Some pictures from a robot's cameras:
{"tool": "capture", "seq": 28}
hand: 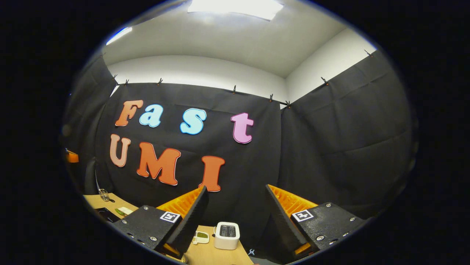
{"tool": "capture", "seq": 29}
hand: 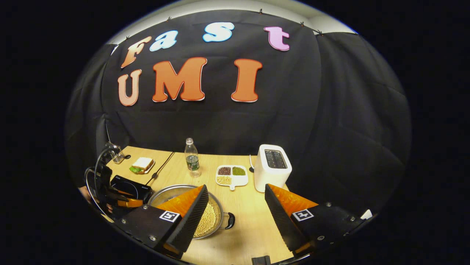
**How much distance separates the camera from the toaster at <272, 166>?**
Close to 15.4 inches.

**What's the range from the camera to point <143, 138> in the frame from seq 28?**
Its depth is about 27.2 inches.

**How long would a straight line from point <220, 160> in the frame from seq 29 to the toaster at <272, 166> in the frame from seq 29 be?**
Roughly 14.1 inches.

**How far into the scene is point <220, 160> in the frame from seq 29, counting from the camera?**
The depth is 26.8 inches.

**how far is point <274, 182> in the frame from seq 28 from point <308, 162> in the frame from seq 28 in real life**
Best guess: 11.9 inches.

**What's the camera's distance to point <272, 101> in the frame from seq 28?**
Roughly 38.6 inches.

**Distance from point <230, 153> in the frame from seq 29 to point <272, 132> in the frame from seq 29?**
12.6 inches

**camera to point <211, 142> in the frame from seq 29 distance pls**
Roughly 30.4 inches from the viewpoint.

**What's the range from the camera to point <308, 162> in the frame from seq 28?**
About 26.4 inches.

